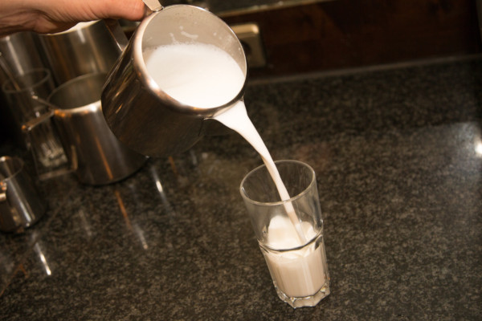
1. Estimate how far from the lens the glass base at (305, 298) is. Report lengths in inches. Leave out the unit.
33.2
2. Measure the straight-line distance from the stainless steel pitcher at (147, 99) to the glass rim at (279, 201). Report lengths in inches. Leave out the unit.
6.3
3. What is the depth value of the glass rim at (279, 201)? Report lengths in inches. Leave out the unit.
31.7
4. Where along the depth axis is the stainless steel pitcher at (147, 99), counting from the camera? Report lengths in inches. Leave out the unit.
30.1
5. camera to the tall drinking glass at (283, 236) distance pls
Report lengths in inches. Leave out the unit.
32.1
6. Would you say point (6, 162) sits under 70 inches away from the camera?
Yep
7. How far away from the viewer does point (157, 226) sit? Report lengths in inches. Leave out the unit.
39.8
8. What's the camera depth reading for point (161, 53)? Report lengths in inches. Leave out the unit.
31.4
